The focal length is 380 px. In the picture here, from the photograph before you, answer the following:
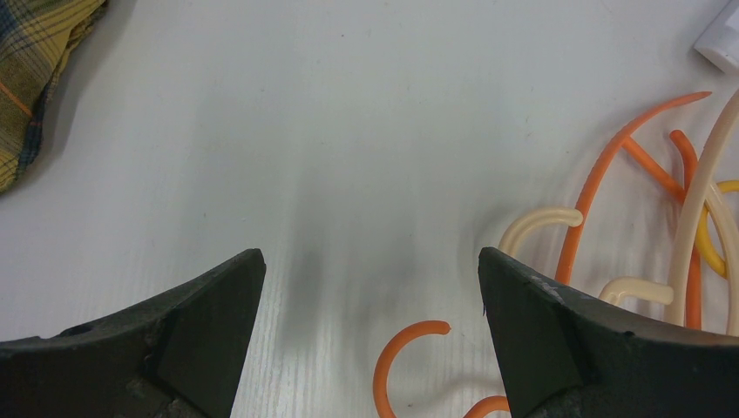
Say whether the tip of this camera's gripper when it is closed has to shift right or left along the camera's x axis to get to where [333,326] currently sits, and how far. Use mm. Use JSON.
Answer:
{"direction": "left", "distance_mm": 21}

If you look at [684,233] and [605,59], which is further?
[605,59]

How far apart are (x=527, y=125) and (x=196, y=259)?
0.213 meters

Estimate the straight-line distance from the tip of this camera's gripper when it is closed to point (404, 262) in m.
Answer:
0.070

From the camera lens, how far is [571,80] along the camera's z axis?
0.796ft

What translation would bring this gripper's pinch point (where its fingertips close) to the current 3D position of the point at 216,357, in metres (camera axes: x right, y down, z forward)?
(-0.041, 0.022, -0.047)

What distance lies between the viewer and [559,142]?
0.767 ft

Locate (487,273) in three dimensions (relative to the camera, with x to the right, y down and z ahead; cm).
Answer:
(4.1, 2.3, 13.8)

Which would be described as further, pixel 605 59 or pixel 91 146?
pixel 605 59

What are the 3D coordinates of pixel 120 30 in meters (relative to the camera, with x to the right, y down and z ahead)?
(-0.161, -0.114, 0.236)

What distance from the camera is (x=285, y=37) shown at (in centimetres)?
24.0

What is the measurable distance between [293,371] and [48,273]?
5.73 inches

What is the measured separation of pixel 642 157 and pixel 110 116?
31.8 centimetres

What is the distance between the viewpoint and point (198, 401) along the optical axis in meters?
0.092

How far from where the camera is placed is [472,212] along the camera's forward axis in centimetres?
22.3

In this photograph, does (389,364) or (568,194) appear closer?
(389,364)

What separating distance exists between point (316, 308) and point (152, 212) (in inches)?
4.31

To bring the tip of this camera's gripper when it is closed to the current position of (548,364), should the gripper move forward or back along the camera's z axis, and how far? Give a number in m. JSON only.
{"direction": "back", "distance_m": 0.058}

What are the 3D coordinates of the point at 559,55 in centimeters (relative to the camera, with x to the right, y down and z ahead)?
(12.1, -10.2, 24.6)

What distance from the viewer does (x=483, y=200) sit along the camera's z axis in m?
0.224

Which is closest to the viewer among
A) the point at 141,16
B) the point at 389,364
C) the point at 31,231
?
the point at 389,364

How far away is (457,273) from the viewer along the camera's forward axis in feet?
0.707

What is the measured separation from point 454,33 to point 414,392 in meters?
0.221

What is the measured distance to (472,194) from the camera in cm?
22.5

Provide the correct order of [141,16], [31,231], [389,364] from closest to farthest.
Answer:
[389,364], [31,231], [141,16]

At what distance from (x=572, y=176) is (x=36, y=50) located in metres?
0.307

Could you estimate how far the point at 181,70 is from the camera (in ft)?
0.763
